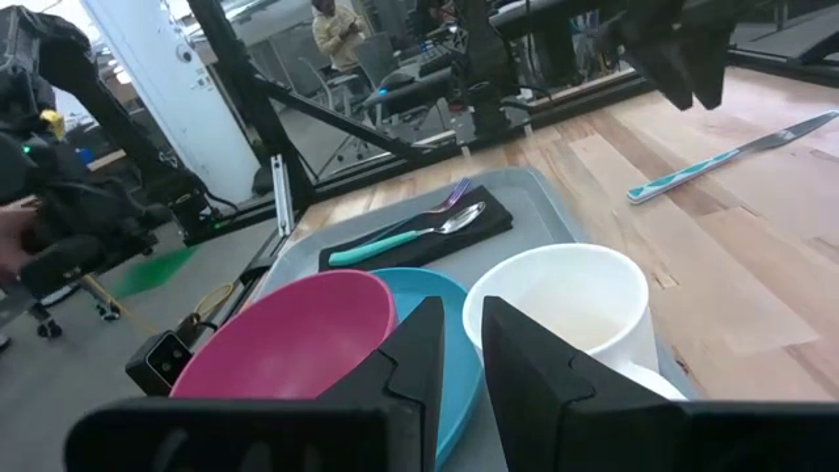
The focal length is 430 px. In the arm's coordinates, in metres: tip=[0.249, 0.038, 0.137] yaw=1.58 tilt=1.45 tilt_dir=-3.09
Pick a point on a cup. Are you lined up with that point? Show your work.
Cup: at (572, 283)
Spot straight below the gripper: below the picture
Offset right in the picture ≈ 0.049 m
Offset up in the picture ≈ 0.112 m
Picture right, in the arm's axes = (cos(yaw), sin(yaw)) = (cos(1.58), sin(1.58)) = (-0.009, 1.000)
Picture up, in the arm's axes = (-sin(yaw), cos(yaw)) = (-1.000, -0.009)
Move = offset right · picture right + offset up · picture up = 0.049 · (-0.009, 1.000) + 0.112 · (-1.000, -0.009) = (-0.112, 0.048) m
Goal = tip + move = (0.249, 0.038) + (-0.112, 0.048) = (0.137, 0.086) m
Length of the move = √((-0.112)² + 0.048²) = 0.122 m
Lined up (within 0.02 m)? 0.122 ≥ 0.02, so no
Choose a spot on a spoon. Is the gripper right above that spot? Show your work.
Spoon: at (350, 256)
Spot straight below the gripper: below the picture
Offset right in the picture ≈ -0.149 m
Offset up in the picture ≈ 0.345 m
Picture right, in the arm's axes = (cos(yaw), sin(yaw)) = (cos(1.58), sin(1.58)) = (-0.009, 1.000)
Picture up, in the arm's axes = (-sin(yaw), cos(yaw)) = (-1.000, -0.009)
Move = offset right · picture right + offset up · picture up = -0.149 · (-0.009, 1.000) + 0.345 · (-1.000, -0.009) = (-0.344, -0.152) m
Goal = tip + move = (0.249, 0.038) + (-0.344, -0.152) = (-0.095, -0.114) m
Length of the move = √((-0.344)² + (-0.152)²) = 0.376 m
Lined up (within 0.02 m)? 0.376 ≥ 0.02, so no
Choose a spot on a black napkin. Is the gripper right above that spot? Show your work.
Black napkin: at (433, 247)
Spot straight below the gripper: below the picture
Offset right in the picture ≈ -0.049 m
Offset up in the picture ≈ 0.321 m
Picture right, in the arm's axes = (cos(yaw), sin(yaw)) = (cos(1.58), sin(1.58)) = (-0.009, 1.000)
Picture up, in the arm's axes = (-sin(yaw), cos(yaw)) = (-1.000, -0.009)
Move = offset right · picture right + offset up · picture up = -0.049 · (-0.009, 1.000) + 0.321 · (-1.000, -0.009) = (-0.321, -0.052) m
Goal = tip + move = (0.249, 0.038) + (-0.321, -0.052) = (-0.072, -0.014) m
Length of the move = √((-0.321)² + (-0.052)²) = 0.325 m
Lined up (within 0.02 m)? 0.325 ≥ 0.02, so no
